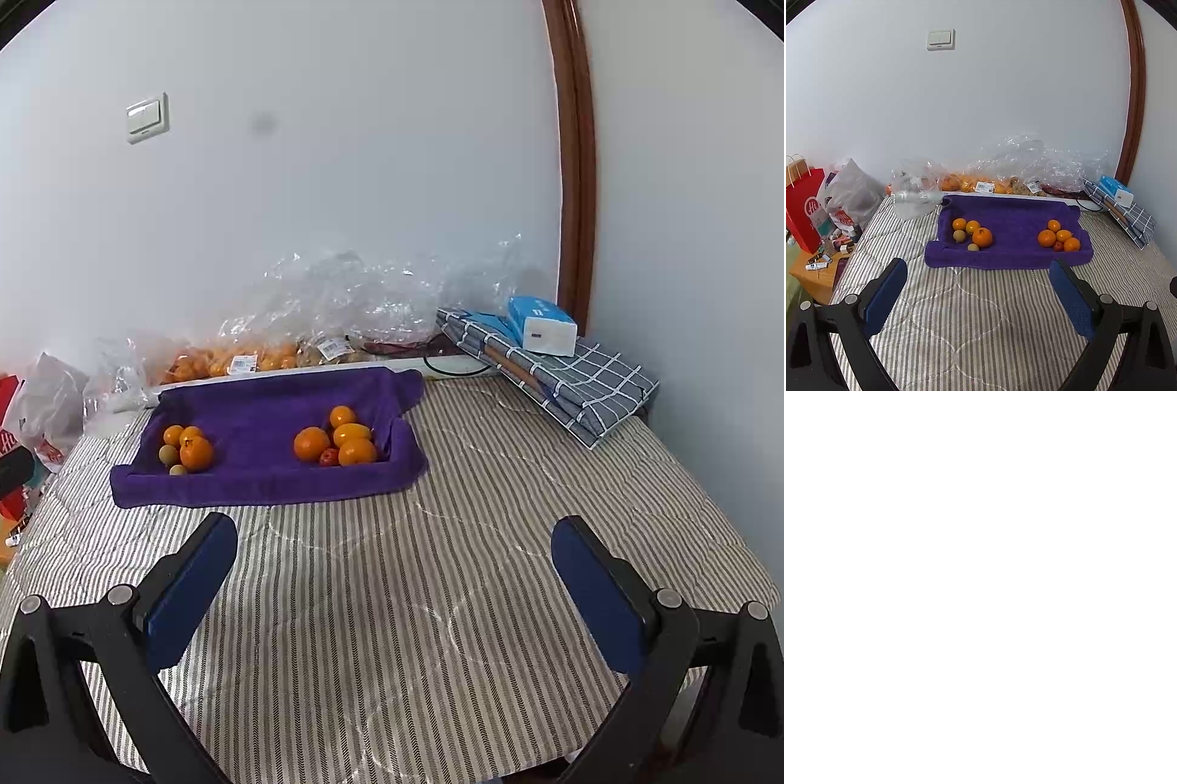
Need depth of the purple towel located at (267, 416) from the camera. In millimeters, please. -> 495
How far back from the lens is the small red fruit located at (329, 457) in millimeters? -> 390
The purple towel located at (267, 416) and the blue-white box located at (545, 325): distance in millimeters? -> 426
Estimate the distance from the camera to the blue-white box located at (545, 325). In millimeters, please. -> 523
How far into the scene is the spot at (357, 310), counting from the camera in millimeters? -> 625
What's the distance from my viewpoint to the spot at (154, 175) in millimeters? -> 493
